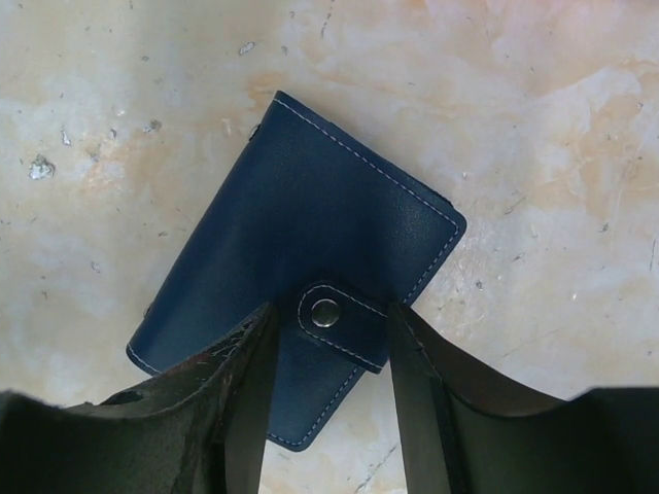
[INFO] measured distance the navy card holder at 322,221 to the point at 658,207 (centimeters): 12
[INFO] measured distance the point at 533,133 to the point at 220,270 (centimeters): 12
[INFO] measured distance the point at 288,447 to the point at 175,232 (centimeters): 9
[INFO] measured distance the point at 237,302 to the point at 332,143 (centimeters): 6
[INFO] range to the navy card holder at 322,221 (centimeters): 14
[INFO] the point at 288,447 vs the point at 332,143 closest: point at 332,143
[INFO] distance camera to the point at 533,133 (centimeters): 15
